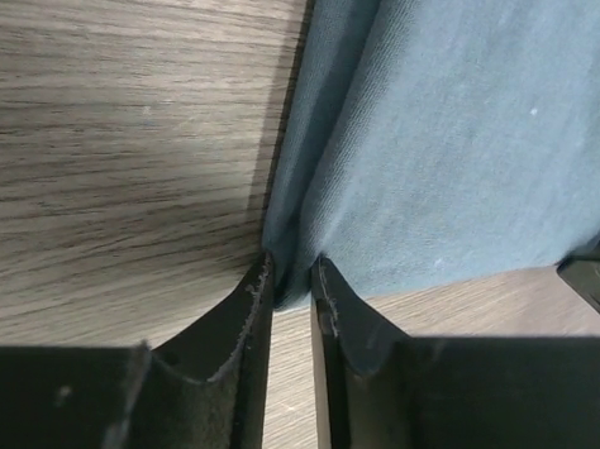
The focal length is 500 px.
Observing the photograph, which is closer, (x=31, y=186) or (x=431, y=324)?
(x=31, y=186)

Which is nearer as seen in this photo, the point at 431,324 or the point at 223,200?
the point at 223,200

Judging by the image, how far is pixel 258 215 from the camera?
142mm

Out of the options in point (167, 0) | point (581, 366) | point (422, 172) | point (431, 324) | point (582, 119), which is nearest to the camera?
point (581, 366)

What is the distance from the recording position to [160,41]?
4.01 inches

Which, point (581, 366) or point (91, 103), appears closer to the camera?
point (581, 366)

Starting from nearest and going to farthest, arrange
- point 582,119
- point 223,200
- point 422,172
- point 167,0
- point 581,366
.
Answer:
point 581,366 < point 167,0 < point 223,200 < point 422,172 < point 582,119

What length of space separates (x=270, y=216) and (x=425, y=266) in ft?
0.25

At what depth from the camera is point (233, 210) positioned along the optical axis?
0.14 meters

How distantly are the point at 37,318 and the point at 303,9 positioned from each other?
3.78 inches

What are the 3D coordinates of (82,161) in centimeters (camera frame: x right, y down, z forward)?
(-4.6, -1.3, 10.4)

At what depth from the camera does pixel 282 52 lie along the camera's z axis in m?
0.12

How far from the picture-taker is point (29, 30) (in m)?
0.09

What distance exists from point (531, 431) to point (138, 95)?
97 mm

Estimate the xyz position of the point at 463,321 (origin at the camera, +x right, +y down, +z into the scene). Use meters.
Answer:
(0.087, 0.052, 0.266)

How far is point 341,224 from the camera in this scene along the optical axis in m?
0.15

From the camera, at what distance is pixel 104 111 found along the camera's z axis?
102mm

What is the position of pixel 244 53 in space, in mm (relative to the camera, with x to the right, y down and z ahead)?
(-13, -40, 115)

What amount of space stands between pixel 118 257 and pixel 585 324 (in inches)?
16.67

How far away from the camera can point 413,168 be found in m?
0.16

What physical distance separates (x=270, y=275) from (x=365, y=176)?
0.138ft

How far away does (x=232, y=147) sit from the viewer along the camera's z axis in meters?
0.12
